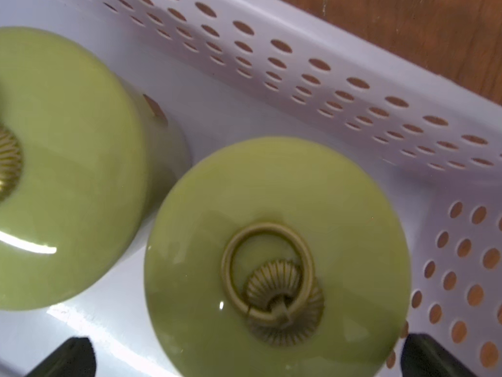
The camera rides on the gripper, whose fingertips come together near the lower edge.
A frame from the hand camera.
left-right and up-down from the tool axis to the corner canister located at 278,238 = 0.006m right, 0.035m up.
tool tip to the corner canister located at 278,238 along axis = 0.007m.
